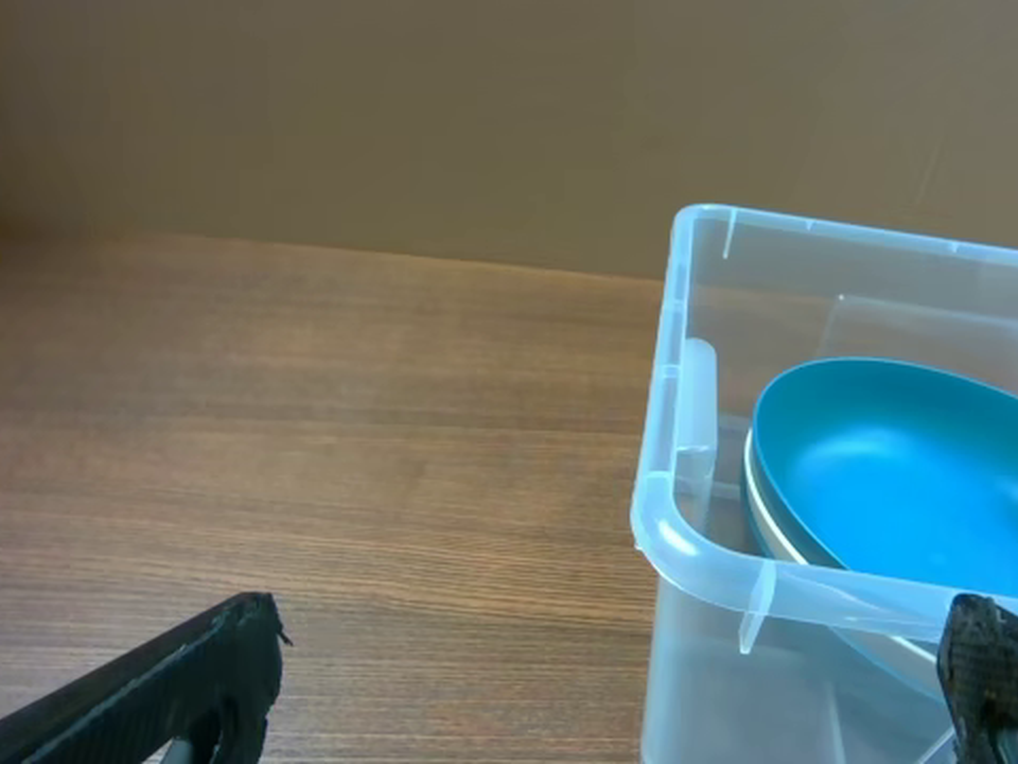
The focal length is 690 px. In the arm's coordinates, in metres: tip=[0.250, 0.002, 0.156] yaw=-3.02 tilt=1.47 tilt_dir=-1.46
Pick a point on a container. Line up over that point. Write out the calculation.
Container: pixel (794, 289)
Going straight down, the gripper lands: below the picture
Error right in the picture ~ 0.107 m
Error up in the picture ~ 0.293 m
Picture right, in the arm's axes = (cos(yaw), sin(yaw)) = (cos(-3.02), sin(-3.02)) = (-0.993, -0.121)
Picture up, in the arm's axes = (-sin(yaw), cos(yaw)) = (0.121, -0.993)
Move = error right * picture right + error up * picture up = 0.107 * (-0.993, -0.121) + 0.293 * (0.121, -0.993) = (-0.071, -0.304) m
Target = tip + move = (0.250, 0.002) + (-0.071, -0.304) = (0.179, -0.302) m
Length of the move = sqrt((-0.071)**2 + (-0.304)**2) = 0.312 m
Lined up before moving (within 0.02 m)? 0.312 >= 0.02, so no
